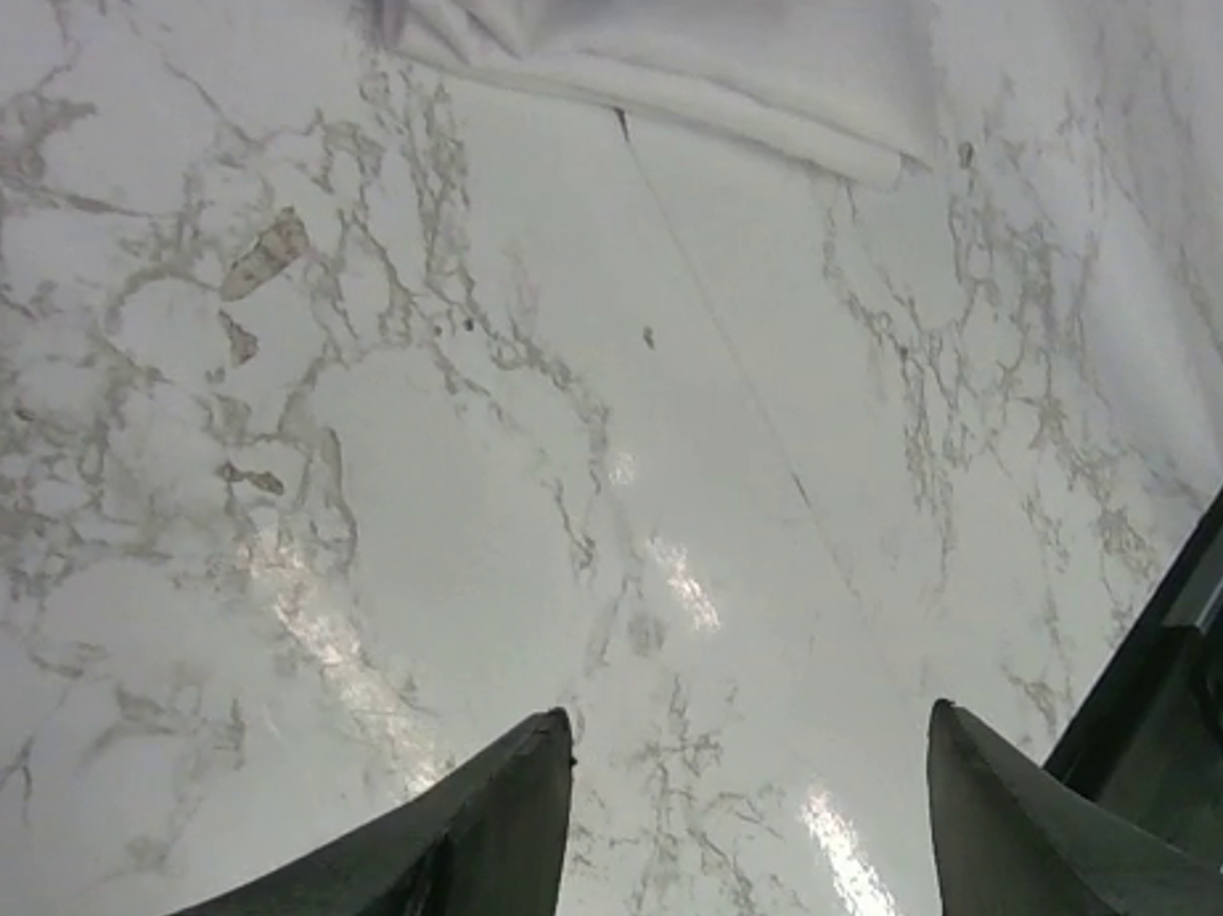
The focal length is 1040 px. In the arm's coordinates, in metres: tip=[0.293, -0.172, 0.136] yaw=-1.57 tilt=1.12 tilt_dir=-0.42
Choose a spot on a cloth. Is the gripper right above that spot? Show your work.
Cloth: at (803, 59)
Where the gripper would land: (396, 717)
Error right in the image ≈ 0.111 m
Error up in the image ≈ 0.199 m
Image right, in the arm's axes = (cos(yaw), sin(yaw)) = (cos(-1.57), sin(-1.57)) = (0.001, -1.000)
Image up, in the arm's axes = (-sin(yaw), cos(yaw)) = (1.000, 0.001)
Move = error right × image right + error up × image up = 0.111 × (0.001, -1.000) + 0.199 × (1.000, 0.001) = (0.199, -0.111) m
Target = tip + move = (0.293, -0.172) + (0.199, -0.111) = (0.492, -0.283) m
Distance to move = √(0.199² + (-0.111)²) = 0.228 m
Lined up (within 0.02 m)? 0.228 ≥ 0.02, so no
